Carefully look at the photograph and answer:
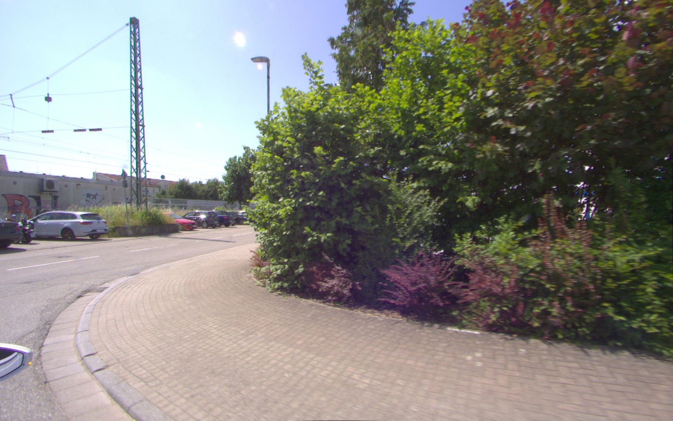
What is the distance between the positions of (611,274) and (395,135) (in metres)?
4.49

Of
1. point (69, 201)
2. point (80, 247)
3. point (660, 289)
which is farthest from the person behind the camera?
point (69, 201)

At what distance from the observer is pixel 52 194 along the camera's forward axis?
21.8 meters

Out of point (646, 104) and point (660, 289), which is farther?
point (646, 104)

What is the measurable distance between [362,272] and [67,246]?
14819mm

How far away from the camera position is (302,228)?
6.20 meters

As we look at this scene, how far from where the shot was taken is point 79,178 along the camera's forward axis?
2361 cm

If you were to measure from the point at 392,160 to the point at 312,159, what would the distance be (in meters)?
1.47

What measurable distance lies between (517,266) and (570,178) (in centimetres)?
143

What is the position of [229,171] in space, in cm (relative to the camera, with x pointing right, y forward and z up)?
(-1227, 3928, 503)

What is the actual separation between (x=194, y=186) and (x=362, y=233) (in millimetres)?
72453

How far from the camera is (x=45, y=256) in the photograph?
1166 centimetres

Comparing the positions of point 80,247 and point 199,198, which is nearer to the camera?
point 80,247

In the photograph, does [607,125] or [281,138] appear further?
[281,138]

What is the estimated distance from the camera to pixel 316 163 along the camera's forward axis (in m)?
5.86

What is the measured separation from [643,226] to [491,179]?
1.84 m

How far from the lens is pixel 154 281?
25.1 feet

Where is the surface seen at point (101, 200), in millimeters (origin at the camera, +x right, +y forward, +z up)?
(-17331, 25372, 1196)

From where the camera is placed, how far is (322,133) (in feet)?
18.6

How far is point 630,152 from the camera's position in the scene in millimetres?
4270

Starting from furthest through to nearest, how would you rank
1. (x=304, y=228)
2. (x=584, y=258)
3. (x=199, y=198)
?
(x=199, y=198) > (x=304, y=228) > (x=584, y=258)

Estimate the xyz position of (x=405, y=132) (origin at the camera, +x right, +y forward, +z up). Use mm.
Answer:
(1222, 6151, 1454)

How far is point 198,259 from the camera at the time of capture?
451 inches
